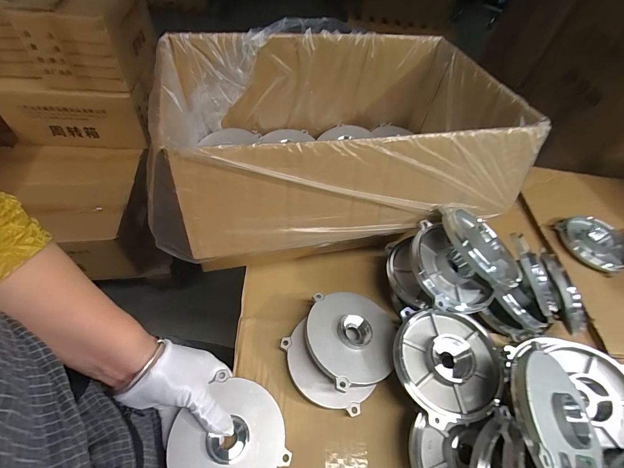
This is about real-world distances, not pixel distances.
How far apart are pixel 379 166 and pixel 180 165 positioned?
0.656 feet

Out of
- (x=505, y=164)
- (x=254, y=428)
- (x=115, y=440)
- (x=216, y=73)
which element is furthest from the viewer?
(x=216, y=73)

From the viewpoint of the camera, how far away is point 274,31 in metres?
0.446

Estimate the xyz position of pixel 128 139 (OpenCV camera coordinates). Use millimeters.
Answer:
(-645, -332, 1072)

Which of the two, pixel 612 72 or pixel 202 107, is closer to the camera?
pixel 202 107

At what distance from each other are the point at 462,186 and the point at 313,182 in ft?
0.661

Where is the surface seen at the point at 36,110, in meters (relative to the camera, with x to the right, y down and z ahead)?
(-0.881, -0.396, 0.976)

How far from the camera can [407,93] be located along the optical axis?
56.9cm

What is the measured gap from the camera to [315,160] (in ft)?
1.006

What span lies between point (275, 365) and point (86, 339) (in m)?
0.199

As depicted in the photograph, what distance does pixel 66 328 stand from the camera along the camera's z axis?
26.6cm

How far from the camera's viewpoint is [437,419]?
0.978 feet

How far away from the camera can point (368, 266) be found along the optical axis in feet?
1.580

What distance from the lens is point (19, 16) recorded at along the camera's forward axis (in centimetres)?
77.9

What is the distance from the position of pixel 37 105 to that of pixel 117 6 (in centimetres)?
40.3

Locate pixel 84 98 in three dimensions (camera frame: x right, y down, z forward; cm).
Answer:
(-71.1, -42.4, 95.6)

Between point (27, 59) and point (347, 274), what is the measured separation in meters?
1.105

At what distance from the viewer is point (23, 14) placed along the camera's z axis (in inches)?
30.56

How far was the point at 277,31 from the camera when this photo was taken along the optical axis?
17.68 inches

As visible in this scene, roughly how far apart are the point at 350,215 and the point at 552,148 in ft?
3.784

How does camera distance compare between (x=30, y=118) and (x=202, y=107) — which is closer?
(x=202, y=107)

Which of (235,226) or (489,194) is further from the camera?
(489,194)

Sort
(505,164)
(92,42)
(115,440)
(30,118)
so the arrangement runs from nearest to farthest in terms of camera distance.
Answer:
(115,440), (505,164), (92,42), (30,118)
